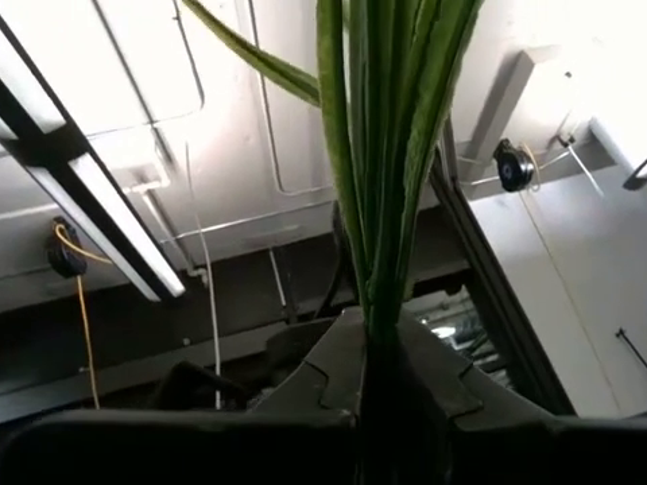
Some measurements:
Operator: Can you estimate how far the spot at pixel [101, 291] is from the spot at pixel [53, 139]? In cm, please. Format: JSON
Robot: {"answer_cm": 226.7}
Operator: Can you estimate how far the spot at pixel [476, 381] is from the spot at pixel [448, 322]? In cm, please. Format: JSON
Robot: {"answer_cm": 345.7}
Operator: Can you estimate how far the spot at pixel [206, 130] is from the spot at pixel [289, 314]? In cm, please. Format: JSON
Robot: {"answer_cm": 148.4}
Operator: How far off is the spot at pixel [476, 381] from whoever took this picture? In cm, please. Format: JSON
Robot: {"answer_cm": 6.5}
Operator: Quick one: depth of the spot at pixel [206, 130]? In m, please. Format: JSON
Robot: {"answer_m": 2.133}
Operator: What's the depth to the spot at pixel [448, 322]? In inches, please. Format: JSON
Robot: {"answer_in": 131.3}
